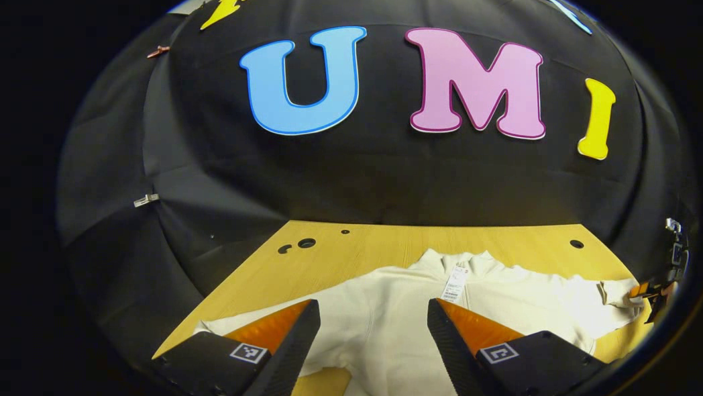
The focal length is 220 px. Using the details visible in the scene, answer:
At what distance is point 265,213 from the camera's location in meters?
0.699

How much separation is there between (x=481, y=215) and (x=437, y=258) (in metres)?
0.213

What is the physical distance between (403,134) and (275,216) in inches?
20.14

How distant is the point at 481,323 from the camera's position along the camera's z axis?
0.088 meters

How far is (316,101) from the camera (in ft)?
1.482

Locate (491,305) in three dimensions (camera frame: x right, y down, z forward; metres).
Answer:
(0.237, 0.212, 0.269)

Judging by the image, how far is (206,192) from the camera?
62.1 centimetres

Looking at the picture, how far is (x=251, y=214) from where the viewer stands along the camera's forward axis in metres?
0.691

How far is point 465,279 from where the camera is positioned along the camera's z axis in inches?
14.23

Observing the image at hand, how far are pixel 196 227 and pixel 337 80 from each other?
26.75 inches

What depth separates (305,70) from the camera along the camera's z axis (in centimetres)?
41.6

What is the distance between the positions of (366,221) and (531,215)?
1.702 feet

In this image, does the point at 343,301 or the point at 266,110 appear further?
the point at 266,110

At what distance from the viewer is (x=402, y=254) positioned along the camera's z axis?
1.634 feet

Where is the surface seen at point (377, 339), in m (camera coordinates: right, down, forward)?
(0.032, 0.241, 0.257)

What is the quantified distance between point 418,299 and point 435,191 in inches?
12.35

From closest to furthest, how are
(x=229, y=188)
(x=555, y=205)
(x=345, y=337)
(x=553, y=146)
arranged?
(x=345, y=337)
(x=553, y=146)
(x=555, y=205)
(x=229, y=188)

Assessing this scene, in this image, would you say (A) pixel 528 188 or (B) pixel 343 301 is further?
(A) pixel 528 188

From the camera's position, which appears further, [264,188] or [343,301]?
[264,188]

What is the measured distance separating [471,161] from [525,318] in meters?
0.409

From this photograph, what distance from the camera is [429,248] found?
476mm

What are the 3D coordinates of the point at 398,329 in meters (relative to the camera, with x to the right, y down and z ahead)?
(0.068, 0.235, 0.272)

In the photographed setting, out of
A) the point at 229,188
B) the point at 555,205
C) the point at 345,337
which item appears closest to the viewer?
the point at 345,337
